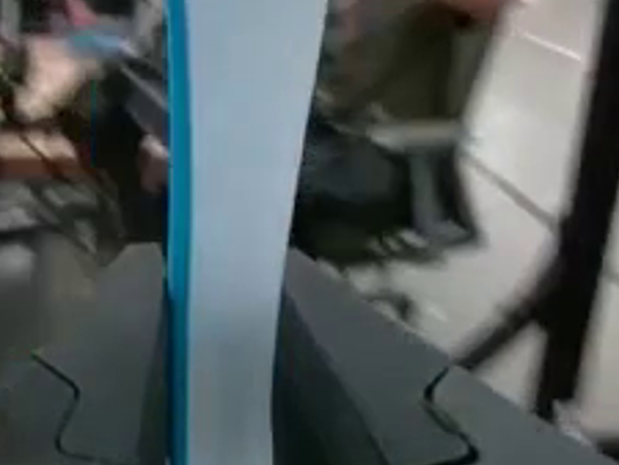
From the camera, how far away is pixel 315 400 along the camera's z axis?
8.3 cm

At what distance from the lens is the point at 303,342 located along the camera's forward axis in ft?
0.28

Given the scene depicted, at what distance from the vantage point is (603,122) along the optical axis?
0.80m

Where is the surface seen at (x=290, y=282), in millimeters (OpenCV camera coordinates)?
(-2, 5, 96)

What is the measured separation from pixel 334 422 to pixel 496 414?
14mm

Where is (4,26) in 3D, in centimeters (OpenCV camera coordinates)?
(-78.0, -52.5, 215.5)

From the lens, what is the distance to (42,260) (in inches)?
115.90

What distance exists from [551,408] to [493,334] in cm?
10.0

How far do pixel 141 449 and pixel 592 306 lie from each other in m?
0.84

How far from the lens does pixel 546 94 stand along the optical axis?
463.9 centimetres

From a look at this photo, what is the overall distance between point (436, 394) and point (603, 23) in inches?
29.96

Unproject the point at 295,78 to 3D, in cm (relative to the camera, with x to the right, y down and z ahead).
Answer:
(-0.2, -1.5, 8.6)

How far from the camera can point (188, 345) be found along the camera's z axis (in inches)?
3.57

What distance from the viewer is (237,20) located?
8.2cm

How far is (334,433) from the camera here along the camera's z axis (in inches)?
3.11

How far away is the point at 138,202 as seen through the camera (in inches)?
31.65
